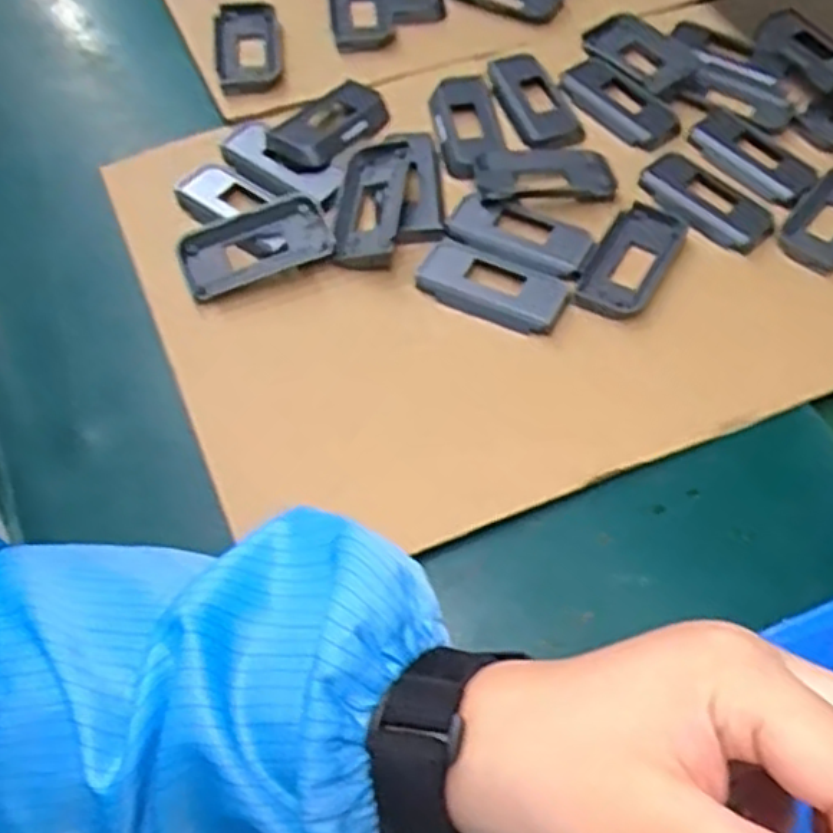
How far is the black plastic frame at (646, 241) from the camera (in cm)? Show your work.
Opposite edges: (659, 210), (600, 314)
Actual span ≈ 6.1 cm
Span in the image = √((659 − 600)² + (314 − 210)²) = 120 px
Focal length ≈ 880 px
Depth = focal length × actual span ÷ span in the image = 880 × 6.1 ÷ 120 = 44.7 cm
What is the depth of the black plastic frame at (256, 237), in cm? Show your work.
Opposite edges: (183, 272), (325, 221)
Actual span ≈ 7.6 cm
Span in the image = √((325 − 183)² + (272 − 221)²) = 151 px
Depth = focal length × actual span ÷ span in the image = 880 × 7.6 ÷ 151 = 44.3 cm
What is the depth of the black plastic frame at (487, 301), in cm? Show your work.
Opposite edges: (422, 262), (561, 313)
Actual span ≈ 7.4 cm
Span in the image = √((561 − 422)² + (313 − 262)²) = 148 px
Depth = focal length × actual span ÷ span in the image = 880 × 7.4 ÷ 148 = 44.0 cm
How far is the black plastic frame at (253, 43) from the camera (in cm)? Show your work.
Opposite edges: (247, 3), (247, 95)
Actual span ≈ 5.3 cm
Span in the image = 95 − 3 = 92 px
Depth = focal length × actual span ÷ span in the image = 880 × 5.3 ÷ 92 = 50.7 cm
